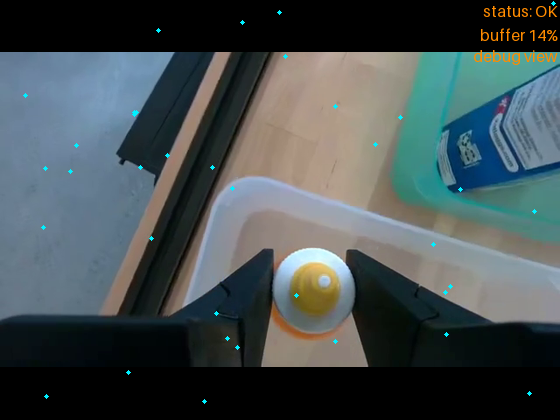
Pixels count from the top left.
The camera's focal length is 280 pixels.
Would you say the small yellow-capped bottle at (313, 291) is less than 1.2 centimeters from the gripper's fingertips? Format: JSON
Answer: {"answer": false}
